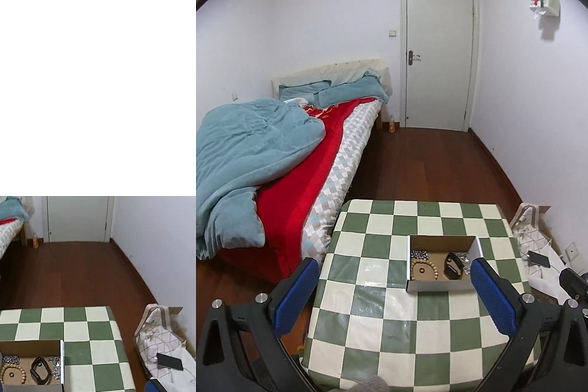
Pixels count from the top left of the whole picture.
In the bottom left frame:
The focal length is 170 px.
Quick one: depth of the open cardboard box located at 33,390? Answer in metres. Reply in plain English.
0.303 meters or so.
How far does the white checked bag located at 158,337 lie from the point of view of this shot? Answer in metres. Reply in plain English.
The depth is 0.845 meters.
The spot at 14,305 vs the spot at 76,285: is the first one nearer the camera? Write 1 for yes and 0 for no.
1
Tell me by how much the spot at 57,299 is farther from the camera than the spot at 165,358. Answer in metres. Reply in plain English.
It's 0.575 meters deeper.
